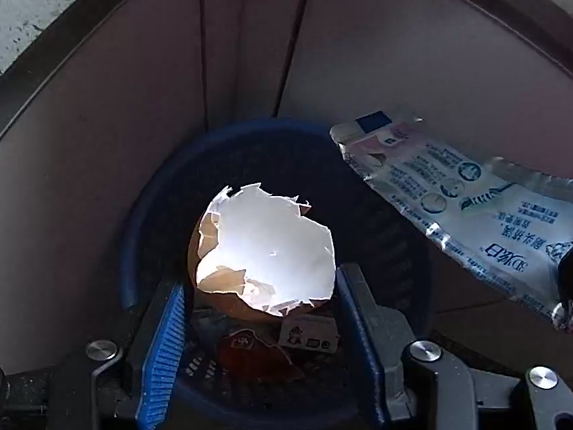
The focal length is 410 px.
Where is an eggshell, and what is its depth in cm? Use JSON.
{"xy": [265, 249], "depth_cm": 11.0}
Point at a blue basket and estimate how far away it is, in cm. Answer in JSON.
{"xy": [378, 237], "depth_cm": 38.9}
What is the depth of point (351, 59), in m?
0.282
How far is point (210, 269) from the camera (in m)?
0.102
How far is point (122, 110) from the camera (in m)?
0.217
